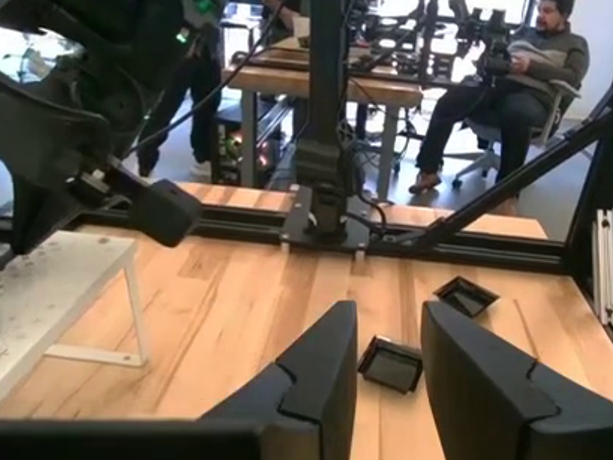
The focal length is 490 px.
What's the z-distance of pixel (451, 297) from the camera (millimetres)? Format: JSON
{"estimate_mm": 601}
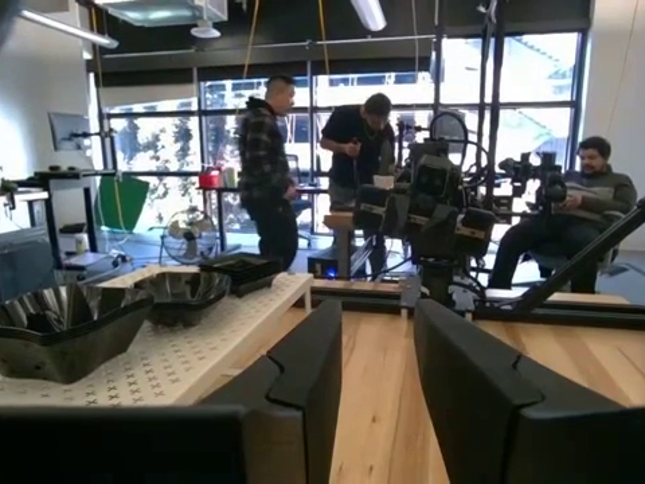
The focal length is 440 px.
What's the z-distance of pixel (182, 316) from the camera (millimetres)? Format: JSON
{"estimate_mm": 369}
